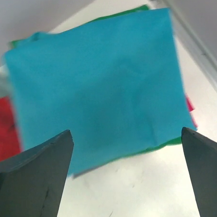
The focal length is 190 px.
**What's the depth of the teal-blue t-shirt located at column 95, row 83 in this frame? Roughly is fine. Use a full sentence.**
Measured from the camera, the teal-blue t-shirt located at column 95, row 83 is 255 mm away.

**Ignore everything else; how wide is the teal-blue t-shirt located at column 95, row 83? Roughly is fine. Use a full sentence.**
The physical width of the teal-blue t-shirt located at column 95, row 83 comes out to 233 mm.

